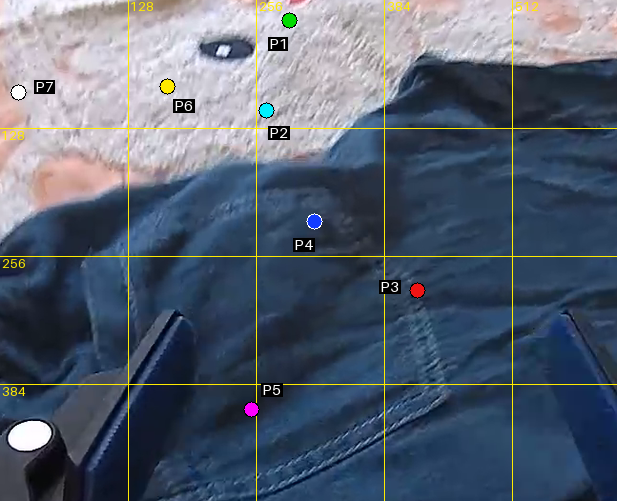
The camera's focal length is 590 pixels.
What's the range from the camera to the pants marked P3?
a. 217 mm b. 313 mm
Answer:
a.
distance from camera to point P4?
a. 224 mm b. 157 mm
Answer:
a.
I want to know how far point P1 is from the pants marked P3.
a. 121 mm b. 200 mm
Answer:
b.
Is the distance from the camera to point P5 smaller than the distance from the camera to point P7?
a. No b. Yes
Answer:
b.
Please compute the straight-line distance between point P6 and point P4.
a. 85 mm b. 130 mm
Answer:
b.
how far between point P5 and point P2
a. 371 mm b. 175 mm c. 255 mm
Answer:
b.
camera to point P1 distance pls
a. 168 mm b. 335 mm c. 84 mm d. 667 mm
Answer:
b.
